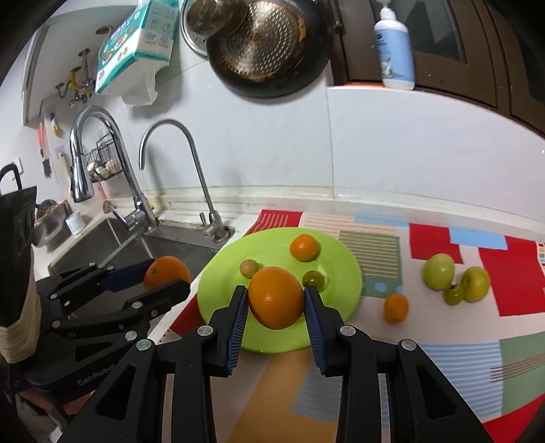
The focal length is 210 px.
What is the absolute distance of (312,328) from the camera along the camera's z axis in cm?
9.1

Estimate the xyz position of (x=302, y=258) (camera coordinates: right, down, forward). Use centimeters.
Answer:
(3.8, 3.4, 29.7)

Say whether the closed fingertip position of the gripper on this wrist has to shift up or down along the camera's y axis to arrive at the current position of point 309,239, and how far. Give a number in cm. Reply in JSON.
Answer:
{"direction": "up", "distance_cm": 2.9}

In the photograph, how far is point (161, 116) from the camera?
413 mm

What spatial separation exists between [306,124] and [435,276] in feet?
1.016

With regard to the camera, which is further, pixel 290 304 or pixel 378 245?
pixel 378 245

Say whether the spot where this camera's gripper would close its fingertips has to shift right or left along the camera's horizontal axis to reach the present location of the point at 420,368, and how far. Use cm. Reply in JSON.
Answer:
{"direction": "right", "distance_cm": 5.1}

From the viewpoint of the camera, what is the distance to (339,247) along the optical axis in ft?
0.986

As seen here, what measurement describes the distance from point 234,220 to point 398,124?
0.377 m

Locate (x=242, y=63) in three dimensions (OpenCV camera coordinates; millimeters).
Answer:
(-54, -275, 252)

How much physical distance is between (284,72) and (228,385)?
415 millimetres

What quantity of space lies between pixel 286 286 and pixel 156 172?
606mm

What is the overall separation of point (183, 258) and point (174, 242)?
3.15 inches

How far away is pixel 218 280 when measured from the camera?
0.287 metres

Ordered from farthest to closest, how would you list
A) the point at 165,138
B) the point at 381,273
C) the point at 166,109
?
the point at 165,138
the point at 166,109
the point at 381,273

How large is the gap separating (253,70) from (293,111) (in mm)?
101

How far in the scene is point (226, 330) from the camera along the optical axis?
0.259ft

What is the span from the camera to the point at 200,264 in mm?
381

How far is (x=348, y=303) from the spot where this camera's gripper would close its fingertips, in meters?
0.130

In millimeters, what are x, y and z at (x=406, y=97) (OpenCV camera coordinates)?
(204, -214, 228)

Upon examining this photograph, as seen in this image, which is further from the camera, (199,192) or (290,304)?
(199,192)

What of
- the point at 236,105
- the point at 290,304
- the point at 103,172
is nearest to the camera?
the point at 290,304

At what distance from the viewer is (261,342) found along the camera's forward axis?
0.199 meters

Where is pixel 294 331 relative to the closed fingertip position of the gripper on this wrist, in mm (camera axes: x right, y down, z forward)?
(20, 67, 80)

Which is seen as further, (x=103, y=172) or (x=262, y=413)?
(x=103, y=172)

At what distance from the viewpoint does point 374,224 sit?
345 millimetres

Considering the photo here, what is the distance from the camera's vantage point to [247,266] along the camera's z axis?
0.285 metres
